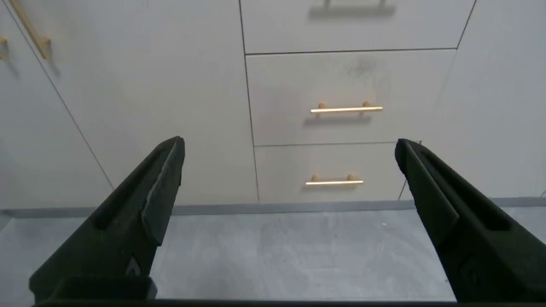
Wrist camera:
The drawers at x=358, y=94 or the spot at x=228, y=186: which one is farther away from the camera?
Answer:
the spot at x=228, y=186
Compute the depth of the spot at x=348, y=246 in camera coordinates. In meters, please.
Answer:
0.749 meters
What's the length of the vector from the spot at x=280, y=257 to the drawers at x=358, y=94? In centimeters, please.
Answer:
45.0 centimeters
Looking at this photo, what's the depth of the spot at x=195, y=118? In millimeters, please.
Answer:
638 millimeters
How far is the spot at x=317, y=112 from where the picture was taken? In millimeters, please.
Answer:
623 millimeters
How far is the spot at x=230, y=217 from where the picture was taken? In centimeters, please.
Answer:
81.7 centimeters
